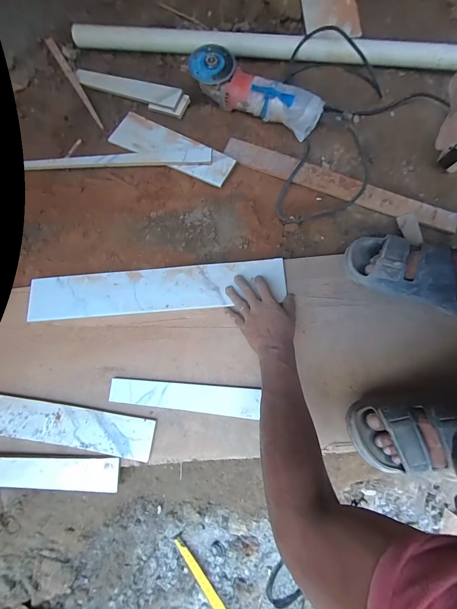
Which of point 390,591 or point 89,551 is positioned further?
point 89,551

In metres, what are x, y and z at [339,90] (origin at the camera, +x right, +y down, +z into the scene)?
(0.257, -0.496, 0.676)

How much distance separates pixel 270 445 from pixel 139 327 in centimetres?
34.4

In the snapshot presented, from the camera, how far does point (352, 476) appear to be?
0.474 meters

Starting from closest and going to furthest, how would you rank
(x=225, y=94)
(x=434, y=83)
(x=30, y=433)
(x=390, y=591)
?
(x=390, y=591), (x=30, y=433), (x=225, y=94), (x=434, y=83)

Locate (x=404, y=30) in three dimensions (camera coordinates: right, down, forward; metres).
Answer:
(0.432, -0.671, 0.715)

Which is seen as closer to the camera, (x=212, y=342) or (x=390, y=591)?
(x=390, y=591)

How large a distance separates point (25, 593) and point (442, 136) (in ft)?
2.938

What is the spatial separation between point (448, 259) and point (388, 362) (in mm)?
189

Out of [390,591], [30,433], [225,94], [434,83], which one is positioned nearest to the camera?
[390,591]

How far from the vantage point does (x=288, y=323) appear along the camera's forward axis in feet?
1.529

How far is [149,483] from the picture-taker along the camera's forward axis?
1.685 ft

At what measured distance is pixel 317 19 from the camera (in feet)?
2.318

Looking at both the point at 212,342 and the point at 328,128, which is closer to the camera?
the point at 212,342

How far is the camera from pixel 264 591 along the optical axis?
0.516m

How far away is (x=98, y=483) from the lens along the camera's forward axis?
1.595ft

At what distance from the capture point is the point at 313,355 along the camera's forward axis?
20.59 inches

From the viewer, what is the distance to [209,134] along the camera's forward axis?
0.641m

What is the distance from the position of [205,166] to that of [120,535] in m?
0.712

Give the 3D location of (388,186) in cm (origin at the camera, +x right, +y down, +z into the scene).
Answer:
(34.2, -25.2, 62.4)

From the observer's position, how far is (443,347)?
0.505 metres

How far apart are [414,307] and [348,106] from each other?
0.488 meters

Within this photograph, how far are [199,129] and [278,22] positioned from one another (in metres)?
0.361
